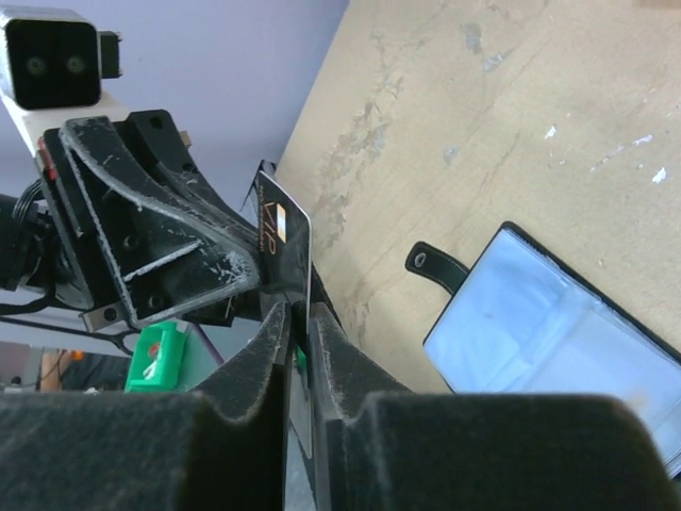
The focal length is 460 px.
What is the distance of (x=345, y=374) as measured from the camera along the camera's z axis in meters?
0.086

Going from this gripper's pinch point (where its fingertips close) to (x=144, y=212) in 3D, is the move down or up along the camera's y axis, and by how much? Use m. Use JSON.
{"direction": "up", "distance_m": 0.037}

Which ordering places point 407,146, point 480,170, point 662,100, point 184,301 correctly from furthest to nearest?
point 407,146 → point 480,170 → point 662,100 → point 184,301

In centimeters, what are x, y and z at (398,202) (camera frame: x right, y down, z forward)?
(4.8, -4.4, 39.7)

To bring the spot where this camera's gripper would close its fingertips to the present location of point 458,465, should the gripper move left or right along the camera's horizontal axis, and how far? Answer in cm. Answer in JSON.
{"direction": "right", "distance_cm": 2.1}

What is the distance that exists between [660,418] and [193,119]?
0.623m

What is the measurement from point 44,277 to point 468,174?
0.286m

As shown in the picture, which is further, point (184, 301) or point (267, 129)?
point (267, 129)

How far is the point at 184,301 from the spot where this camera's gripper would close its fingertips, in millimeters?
71

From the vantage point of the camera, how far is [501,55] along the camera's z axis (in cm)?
32.9

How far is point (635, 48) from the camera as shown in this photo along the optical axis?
24.7cm

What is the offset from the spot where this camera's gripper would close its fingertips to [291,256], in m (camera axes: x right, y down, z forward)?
(-0.003, -0.018, 0.000)

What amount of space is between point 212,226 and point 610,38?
23.7 centimetres

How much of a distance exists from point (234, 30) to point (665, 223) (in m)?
0.545

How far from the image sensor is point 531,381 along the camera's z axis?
0.797ft

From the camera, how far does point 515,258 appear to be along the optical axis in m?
0.268

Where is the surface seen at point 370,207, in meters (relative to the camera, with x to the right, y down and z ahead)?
(0.027, -0.045, 0.432)

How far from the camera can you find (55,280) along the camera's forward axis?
0.272m

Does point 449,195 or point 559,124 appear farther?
point 449,195

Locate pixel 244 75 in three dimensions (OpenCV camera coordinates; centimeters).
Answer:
(-13.3, -24.7, 62.8)

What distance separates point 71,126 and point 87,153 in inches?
0.69

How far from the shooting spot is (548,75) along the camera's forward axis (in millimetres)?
291

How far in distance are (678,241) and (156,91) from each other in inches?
23.61

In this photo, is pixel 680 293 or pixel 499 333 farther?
pixel 499 333

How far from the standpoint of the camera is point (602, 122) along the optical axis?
253 mm

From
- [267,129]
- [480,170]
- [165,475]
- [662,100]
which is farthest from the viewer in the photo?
[267,129]

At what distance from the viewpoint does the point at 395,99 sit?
1.436 feet
